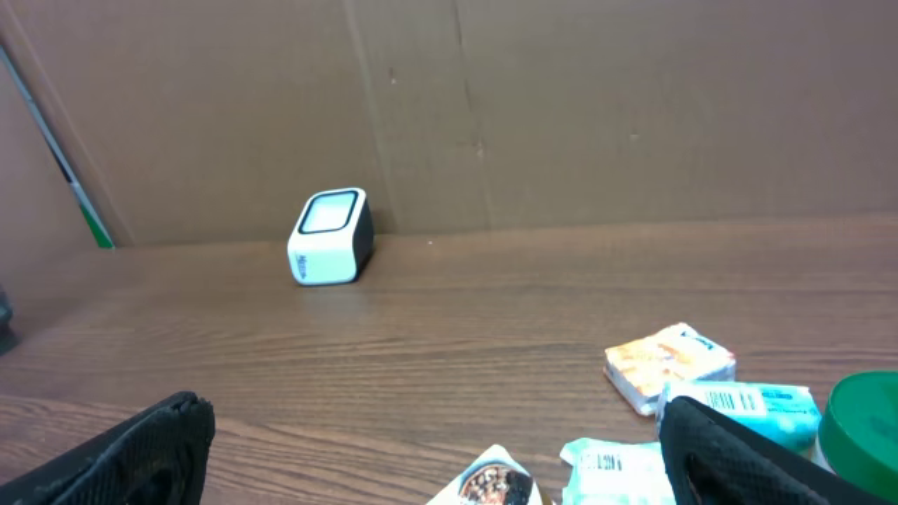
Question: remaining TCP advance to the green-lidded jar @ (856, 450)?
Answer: 63 mm in the pointing direction.

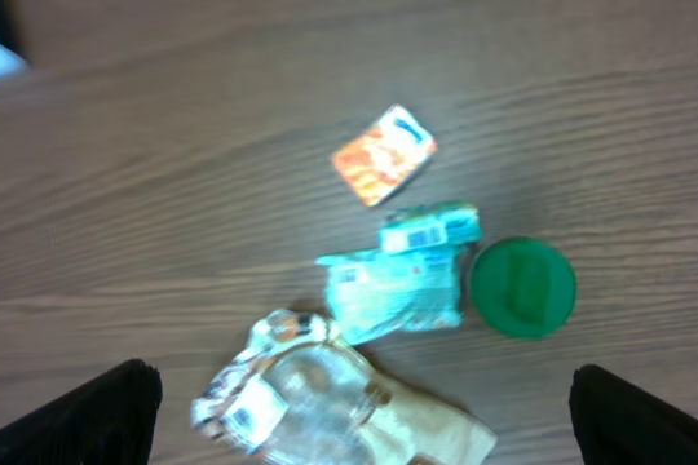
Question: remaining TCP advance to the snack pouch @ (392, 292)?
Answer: 219 mm in the pointing direction.

